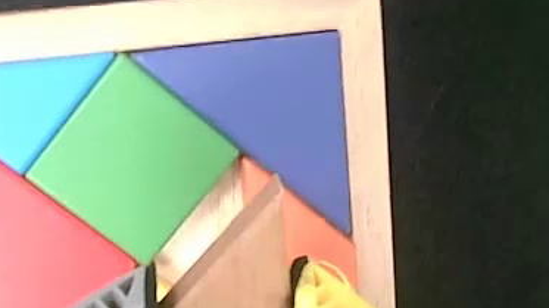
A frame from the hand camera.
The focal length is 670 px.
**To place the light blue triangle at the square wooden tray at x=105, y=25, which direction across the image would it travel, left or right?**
right

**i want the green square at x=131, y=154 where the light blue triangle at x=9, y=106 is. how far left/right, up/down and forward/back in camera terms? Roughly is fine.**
left by 3 cm, then up by 1 cm, then back by 1 cm

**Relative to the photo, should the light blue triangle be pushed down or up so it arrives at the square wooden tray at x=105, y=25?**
up

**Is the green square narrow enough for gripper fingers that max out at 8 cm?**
yes

